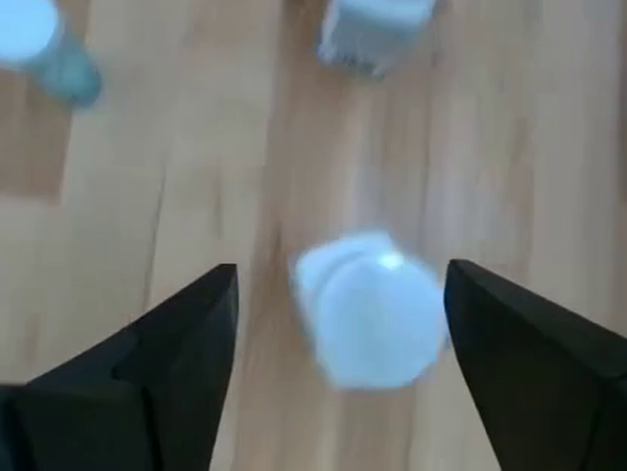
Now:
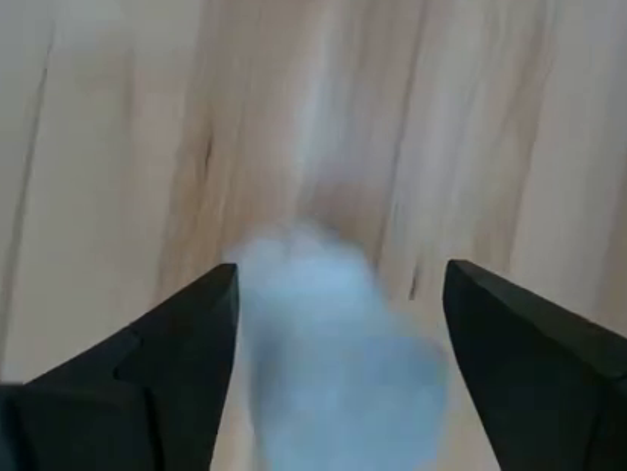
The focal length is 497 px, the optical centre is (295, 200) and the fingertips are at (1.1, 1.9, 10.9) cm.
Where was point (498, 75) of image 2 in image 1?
[493, 160]
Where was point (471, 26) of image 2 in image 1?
[466, 128]
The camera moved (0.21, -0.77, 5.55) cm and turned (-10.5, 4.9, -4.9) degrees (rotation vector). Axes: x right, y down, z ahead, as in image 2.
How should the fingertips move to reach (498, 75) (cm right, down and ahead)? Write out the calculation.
Match in image 1: (493, 160)
Lens distortion: small
Without the rotation = (493, 160) rotated by (10.5, -4.9, 4.9) degrees = (457, 84)
Parallax in x = 457 − 498 = -41 px
Pixels from centre = 457 − 295 = 162 px
Depth = (focal length × move right − pixels from centre × move ahead) / parallax = (497 × 0.21 − 162 × 5.55) / (-41) = (104.37 − 899.1) / (-41) = -794.73 / (-41) = 19.4 cm
Right of the camera = (x − centre x) × depth / focal length = (498 − 295) × 19.4 / 497 = 7.9 cm
Down from the camera = (y − centre y) × depth / focal length = (75 − 200) × 19.4 / 497 = -4.9 cm
Offset = (right, down, depth) − fingertips = (7.9, -4.9, 19.4) − (1.1, 1.9, 10.9) = (6.8, -6.8, 8.5) cm
Between the fingers? no
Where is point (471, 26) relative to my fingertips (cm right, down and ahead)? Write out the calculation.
Match in image 1: (466, 128)
Lens distortion: small
Without the rotation = (466, 128) rotated by (10.5, -4.9, 4.9) degrees = (435, 48)
Parallax in x = 435 − 471 = -36 px
Pixels from centre = 435 − 295 = 140 px
Depth = (focal length × move right − pixels from centre × move ahead) / parallax = (497 × 0.21 − 140 × 5.55) / (-36) = (104.37 − 777) / (-36) = -672.63 / (-36) = 18.7 cm
Right of the camera = (x − centre x) × depth / focal length = (471 − 295) × 18.7 / 497 = 6.6 cm
Down from the camera = (y − centre y) × depth / focal length = (26 − 200) × 18.7 / 497 = -6.5 cm
Offset = (right, down, depth) − fingertips = (6.6, -6.5, 18.7) − (1.1, 1.9, 10.9) = (5.5, -8.4, 7.8) cm
Between the fingers? no
